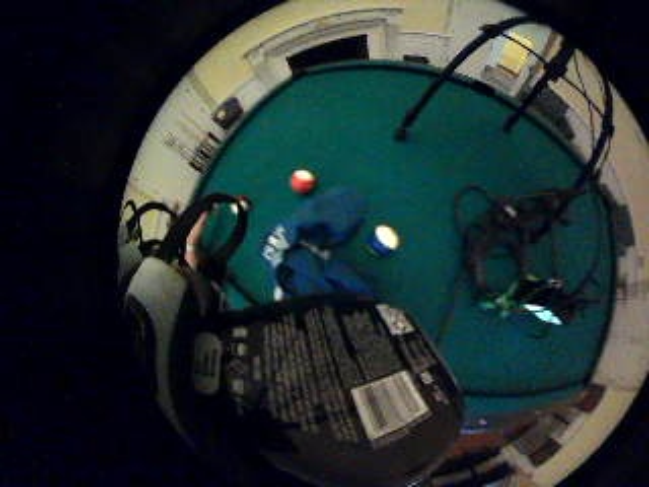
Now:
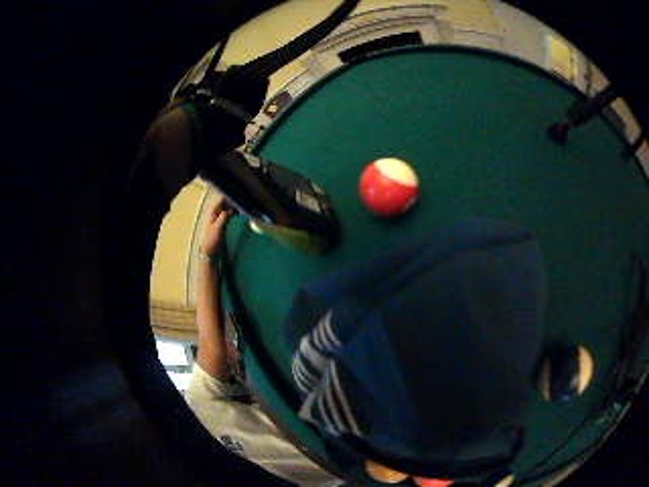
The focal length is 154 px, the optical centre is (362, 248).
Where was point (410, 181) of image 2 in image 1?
[309, 179]
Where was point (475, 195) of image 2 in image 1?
[339, 180]
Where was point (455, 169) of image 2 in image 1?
[333, 170]
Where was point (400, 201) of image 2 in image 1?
[305, 187]
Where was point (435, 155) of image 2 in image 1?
[326, 164]
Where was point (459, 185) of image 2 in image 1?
[334, 177]
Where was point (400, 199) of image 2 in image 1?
[305, 186]
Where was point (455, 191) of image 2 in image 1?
[331, 180]
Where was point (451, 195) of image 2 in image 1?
[329, 182]
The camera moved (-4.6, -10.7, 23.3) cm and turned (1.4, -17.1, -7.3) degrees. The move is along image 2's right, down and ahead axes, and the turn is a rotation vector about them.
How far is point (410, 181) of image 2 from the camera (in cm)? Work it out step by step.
In image 1: (309, 179)
Lens distortion: too large to triangulate
Depth ≈ 13.2 cm
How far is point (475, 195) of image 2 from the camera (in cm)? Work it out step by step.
In image 1: (339, 180)
Lens distortion: too large to triangulate
Depth ≈ 13.3 cm
